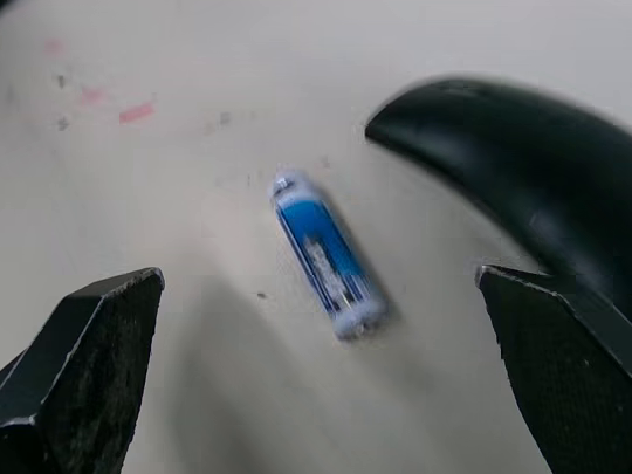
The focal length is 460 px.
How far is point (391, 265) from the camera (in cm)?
12.6
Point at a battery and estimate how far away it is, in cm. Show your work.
Position in the image: (328, 258)
Endpoints: (300, 265), (348, 240)
Size in pixels = √((348 − 300)² + (265 − 240)²) = 54 px
Real size ≈ 1.5 cm
Depth = focal length × real size ÷ size in pixels = 460 × 1.5 ÷ 54 = 12.8 cm
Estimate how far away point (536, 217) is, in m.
0.12
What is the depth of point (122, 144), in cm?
15.2
